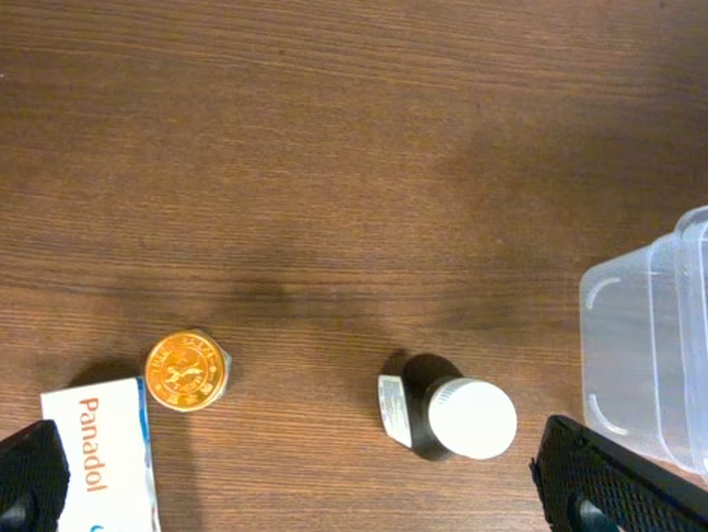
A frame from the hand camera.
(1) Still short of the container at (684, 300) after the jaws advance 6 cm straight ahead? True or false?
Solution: true
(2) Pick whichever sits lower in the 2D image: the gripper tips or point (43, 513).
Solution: point (43, 513)
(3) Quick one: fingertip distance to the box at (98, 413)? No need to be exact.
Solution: 20 cm
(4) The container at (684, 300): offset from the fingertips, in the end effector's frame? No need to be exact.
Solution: right 17 cm, down 4 cm, forward 12 cm
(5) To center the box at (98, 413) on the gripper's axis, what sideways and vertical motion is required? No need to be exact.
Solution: left 11 cm, down 11 cm
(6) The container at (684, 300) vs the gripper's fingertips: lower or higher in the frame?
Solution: higher
